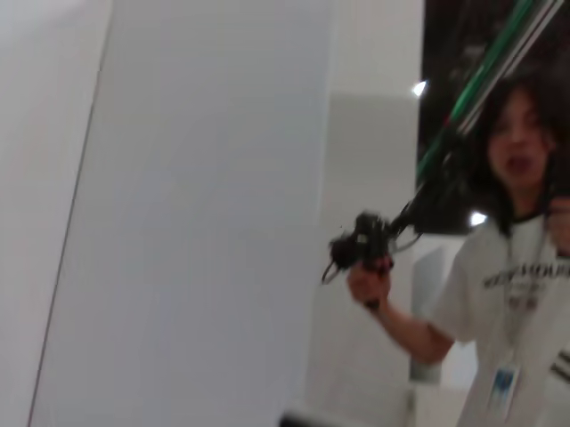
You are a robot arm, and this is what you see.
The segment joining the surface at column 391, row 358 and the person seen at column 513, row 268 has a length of 84.5 centimetres.
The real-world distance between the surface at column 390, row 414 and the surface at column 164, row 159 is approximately 123.1 centimetres.
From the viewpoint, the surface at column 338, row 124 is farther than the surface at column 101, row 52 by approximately 110.7 centimetres.
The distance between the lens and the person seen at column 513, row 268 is 102.8 centimetres.
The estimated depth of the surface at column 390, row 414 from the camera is 173.7 centimetres.
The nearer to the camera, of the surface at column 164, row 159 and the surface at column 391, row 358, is the surface at column 164, row 159.
